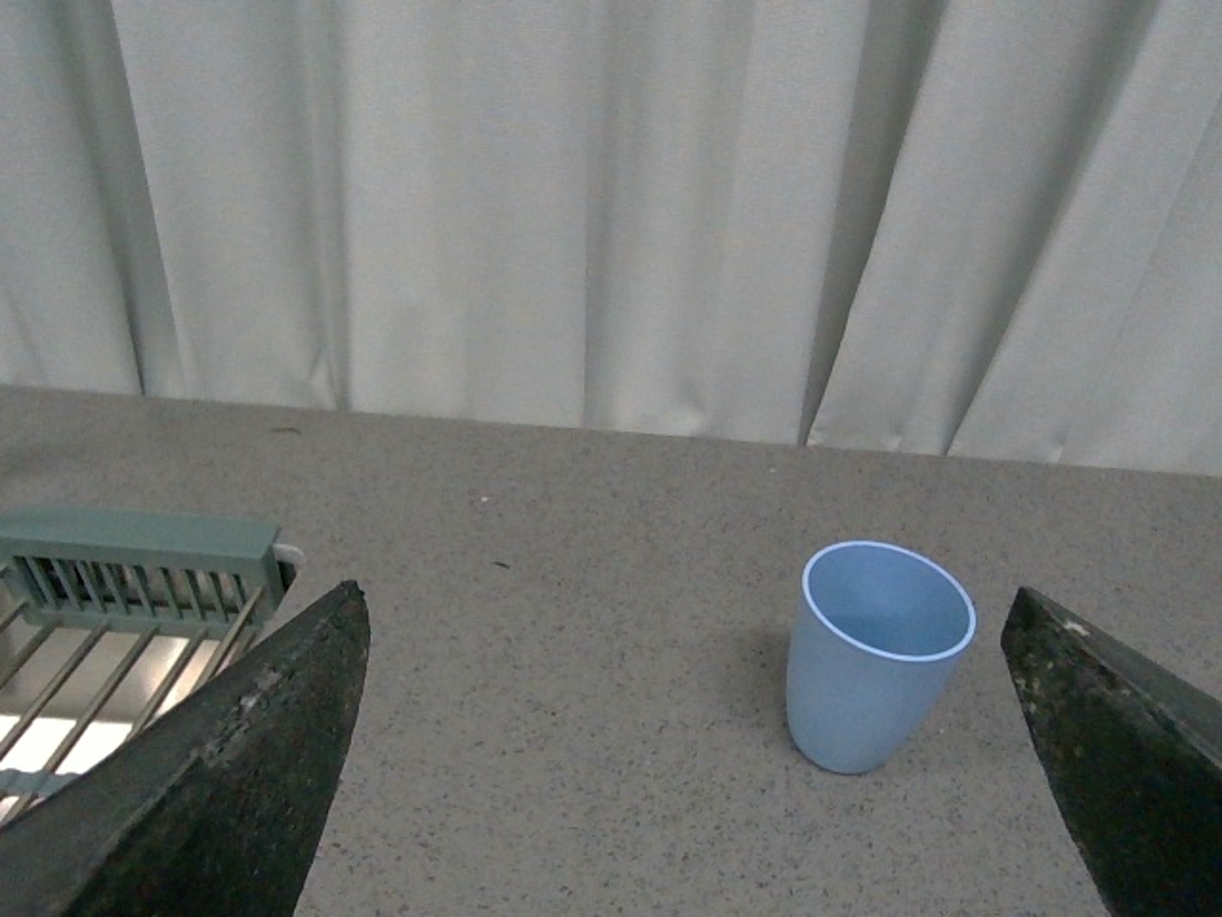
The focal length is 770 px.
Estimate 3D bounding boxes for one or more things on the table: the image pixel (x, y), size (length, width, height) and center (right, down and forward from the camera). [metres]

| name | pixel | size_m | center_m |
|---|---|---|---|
| light blue cup | [881, 631] | [0.079, 0.076, 0.105] | [0.126, 0.108, 0.382] |

